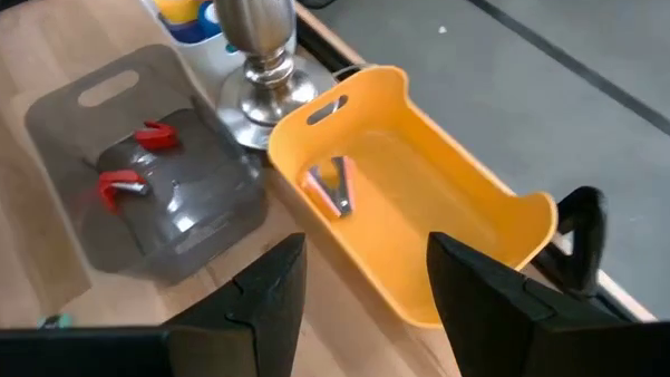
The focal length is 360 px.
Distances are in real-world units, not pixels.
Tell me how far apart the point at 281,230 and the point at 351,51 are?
23.4cm

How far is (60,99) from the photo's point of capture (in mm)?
326

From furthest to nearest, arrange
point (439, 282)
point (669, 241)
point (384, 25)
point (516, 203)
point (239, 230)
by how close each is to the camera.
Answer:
point (384, 25), point (669, 241), point (239, 230), point (516, 203), point (439, 282)

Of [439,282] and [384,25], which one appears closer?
[439,282]

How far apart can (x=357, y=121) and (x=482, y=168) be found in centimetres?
12.5

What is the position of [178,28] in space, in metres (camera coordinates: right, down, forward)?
(-0.187, -0.191, 0.429)

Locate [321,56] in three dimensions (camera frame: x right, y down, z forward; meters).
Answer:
(-0.016, -0.156, 0.425)

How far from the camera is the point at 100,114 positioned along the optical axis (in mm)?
358

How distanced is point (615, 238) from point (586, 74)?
738 millimetres

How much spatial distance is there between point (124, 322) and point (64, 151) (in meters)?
0.170

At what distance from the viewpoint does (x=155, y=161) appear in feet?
1.241

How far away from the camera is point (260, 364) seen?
6.3 centimetres

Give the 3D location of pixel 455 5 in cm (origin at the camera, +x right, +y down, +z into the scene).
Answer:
(58.2, -88.7, 171.8)

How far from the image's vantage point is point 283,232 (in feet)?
1.115

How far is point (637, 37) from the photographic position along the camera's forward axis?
5.217ft

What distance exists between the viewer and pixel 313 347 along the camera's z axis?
0.295 m

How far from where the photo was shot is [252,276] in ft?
0.250

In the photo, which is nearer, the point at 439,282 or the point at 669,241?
the point at 439,282

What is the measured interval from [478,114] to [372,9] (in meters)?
0.749

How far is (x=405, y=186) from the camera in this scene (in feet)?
1.151

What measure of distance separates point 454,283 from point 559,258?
0.274m

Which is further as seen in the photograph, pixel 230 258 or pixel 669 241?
pixel 669 241

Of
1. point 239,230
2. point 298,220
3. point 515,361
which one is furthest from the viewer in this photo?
point 298,220
